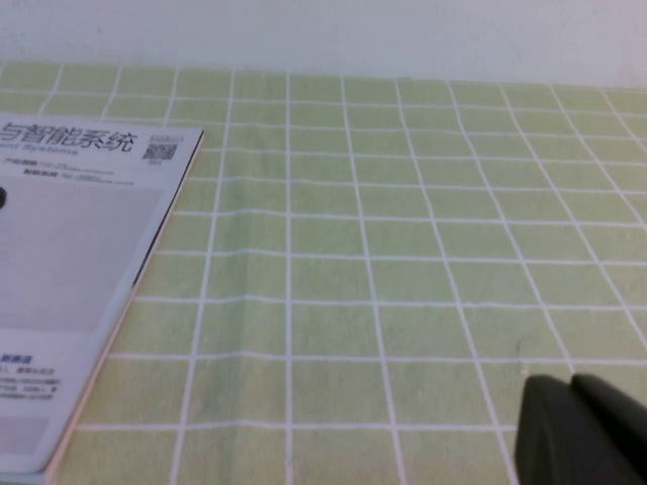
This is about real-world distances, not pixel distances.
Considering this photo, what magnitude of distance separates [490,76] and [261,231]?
31.5 cm

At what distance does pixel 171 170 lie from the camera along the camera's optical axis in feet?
1.423

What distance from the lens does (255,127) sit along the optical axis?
0.492 m

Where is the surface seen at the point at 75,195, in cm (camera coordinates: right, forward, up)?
(-16.0, 40.2, 3.9)

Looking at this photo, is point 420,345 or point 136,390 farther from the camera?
point 420,345

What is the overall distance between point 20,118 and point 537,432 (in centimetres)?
47.1

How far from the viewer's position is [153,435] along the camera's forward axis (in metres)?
0.272

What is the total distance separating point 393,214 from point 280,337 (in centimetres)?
13.6

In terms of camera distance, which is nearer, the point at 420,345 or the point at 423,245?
the point at 420,345

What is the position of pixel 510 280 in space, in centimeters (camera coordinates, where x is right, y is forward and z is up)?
(11.4, 37.2, -1.5)

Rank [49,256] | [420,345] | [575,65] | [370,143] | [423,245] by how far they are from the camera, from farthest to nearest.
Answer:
[575,65] > [370,143] > [423,245] > [49,256] > [420,345]

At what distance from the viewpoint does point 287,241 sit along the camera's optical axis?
383mm

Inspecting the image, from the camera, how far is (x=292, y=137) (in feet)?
1.586

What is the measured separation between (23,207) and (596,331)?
35.0 centimetres

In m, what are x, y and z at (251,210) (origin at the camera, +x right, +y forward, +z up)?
(-0.047, 0.405, 0.030)

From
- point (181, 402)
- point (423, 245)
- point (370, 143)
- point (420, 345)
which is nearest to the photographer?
point (181, 402)

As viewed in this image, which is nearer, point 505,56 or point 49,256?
point 49,256

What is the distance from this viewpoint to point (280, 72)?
1.872ft

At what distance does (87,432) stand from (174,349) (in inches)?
2.25

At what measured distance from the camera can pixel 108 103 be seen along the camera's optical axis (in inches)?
19.74

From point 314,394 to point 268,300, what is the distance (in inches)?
2.66

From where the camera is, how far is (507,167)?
1.549 ft

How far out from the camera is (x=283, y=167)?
45.0 centimetres
